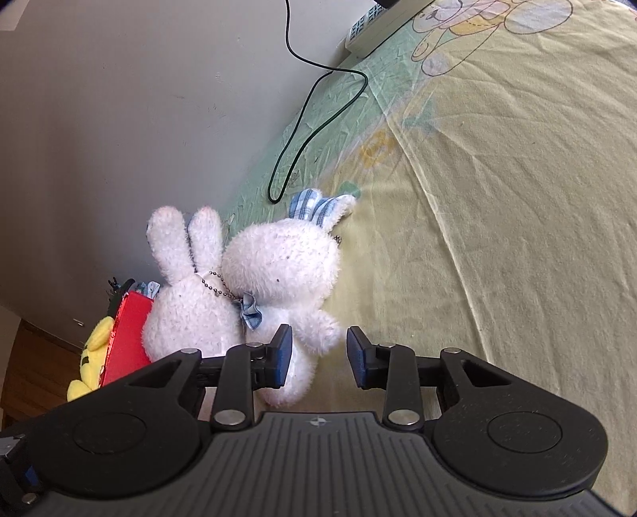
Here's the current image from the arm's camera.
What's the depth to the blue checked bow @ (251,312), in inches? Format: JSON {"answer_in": 6.9}
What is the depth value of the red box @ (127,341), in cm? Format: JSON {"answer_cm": 19.2}
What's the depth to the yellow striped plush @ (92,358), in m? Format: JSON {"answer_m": 0.176}
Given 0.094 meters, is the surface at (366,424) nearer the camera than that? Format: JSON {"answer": true}
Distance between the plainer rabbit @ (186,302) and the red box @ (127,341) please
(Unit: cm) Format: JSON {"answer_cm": 8.0}
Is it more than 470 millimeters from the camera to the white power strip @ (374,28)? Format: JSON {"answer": false}
